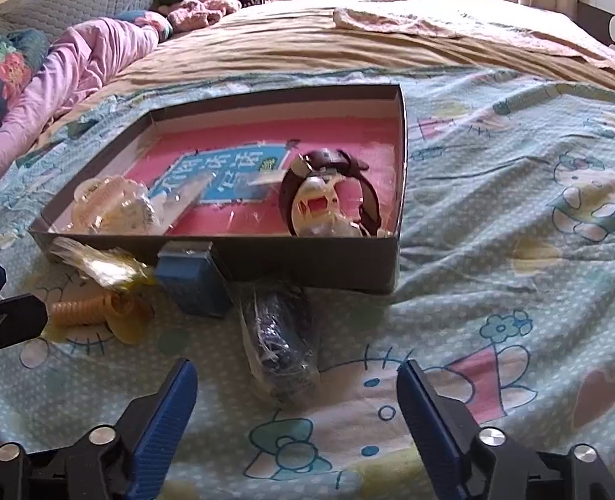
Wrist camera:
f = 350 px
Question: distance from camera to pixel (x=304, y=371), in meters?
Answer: 0.14 meters

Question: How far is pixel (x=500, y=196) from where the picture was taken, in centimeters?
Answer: 22 centimeters

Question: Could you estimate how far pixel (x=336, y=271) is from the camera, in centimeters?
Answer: 19 centimeters

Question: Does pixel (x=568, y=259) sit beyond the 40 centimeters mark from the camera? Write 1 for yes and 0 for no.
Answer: 0

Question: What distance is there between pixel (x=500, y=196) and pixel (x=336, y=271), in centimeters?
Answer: 14 centimeters

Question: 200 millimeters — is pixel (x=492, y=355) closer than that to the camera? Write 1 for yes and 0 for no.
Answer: 1

